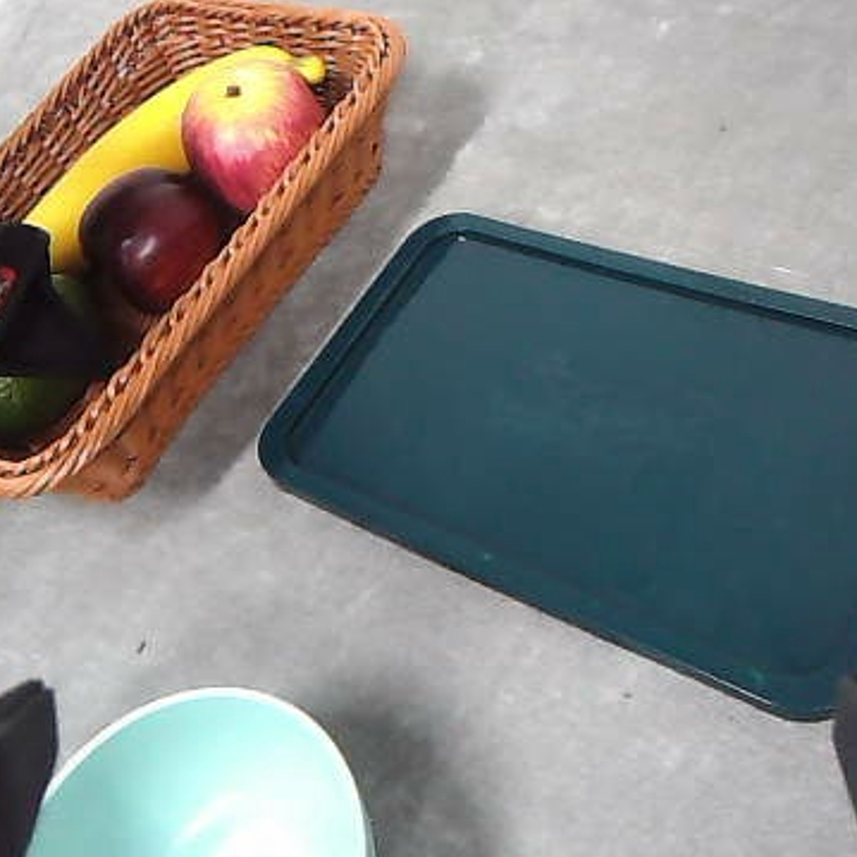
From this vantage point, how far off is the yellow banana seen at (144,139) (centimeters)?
~55.6 centimeters.
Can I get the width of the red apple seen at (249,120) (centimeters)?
~6.6 centimeters.
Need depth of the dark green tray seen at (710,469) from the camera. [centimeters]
~40.6 centimeters.
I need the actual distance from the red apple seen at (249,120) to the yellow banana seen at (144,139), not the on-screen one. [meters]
~0.088 meters.
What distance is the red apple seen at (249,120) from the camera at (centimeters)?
~49.8 centimeters.
